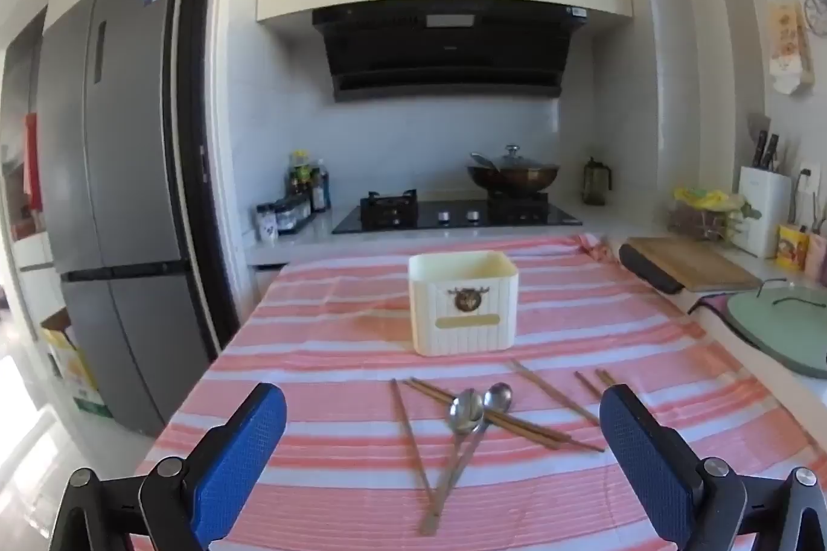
the cream ribbed utensil box - width	15.5 cm.
d(the cream ribbed utensil box at (463, 296), the wok at (517, 176))	68.8 cm.
the long chopstick at (396, 388) depth	48.8 cm.
the wok or the cream ribbed utensil box farther away	The wok.
